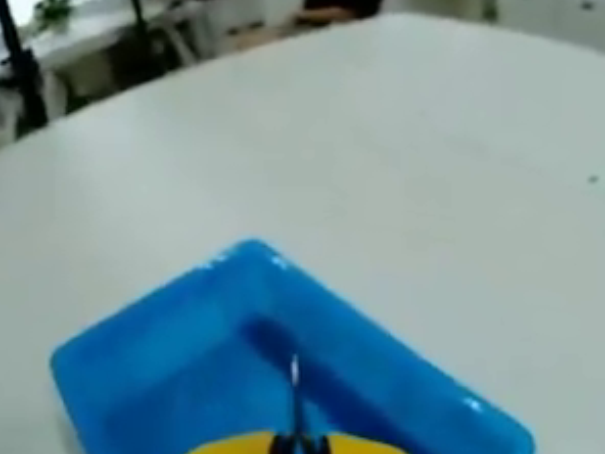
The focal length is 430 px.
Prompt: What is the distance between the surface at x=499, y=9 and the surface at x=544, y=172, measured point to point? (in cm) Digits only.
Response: 234.7

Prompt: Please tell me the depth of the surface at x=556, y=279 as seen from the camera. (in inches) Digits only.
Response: 9.7

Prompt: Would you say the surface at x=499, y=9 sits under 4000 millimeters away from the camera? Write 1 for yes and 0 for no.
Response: 1

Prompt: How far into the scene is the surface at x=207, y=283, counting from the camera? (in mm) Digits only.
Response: 215

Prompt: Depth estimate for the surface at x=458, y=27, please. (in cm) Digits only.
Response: 87.4

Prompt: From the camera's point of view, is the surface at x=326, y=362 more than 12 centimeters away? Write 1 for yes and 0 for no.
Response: 1

